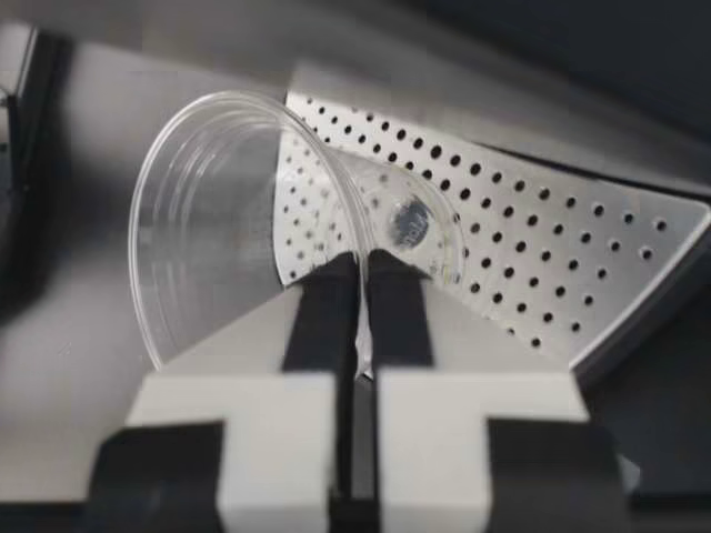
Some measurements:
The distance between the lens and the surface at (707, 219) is 18.7 cm.
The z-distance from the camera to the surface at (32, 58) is 53.9 cm.
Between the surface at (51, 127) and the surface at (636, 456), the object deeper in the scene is the surface at (51, 127).
